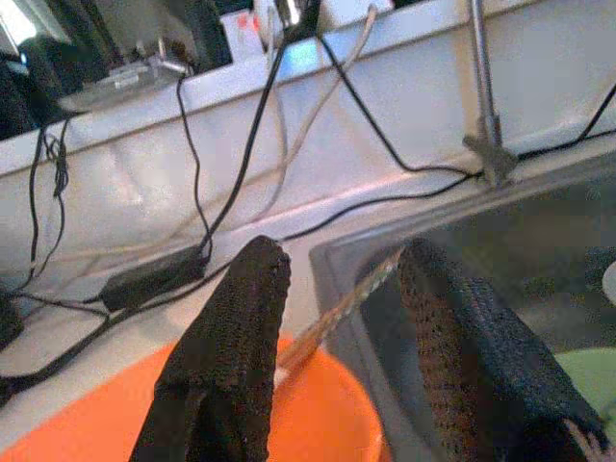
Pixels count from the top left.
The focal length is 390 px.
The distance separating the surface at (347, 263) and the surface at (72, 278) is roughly three hundred ninety-seven millimetres.
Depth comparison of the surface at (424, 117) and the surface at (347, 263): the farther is the surface at (424, 117).
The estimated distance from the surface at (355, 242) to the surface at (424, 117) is two hundred millimetres.
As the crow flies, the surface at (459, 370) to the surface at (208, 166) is four hundred ninety-one millimetres.
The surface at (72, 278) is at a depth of five hundred forty-nine millimetres.
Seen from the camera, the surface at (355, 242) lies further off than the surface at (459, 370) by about four hundred thirteen millimetres.
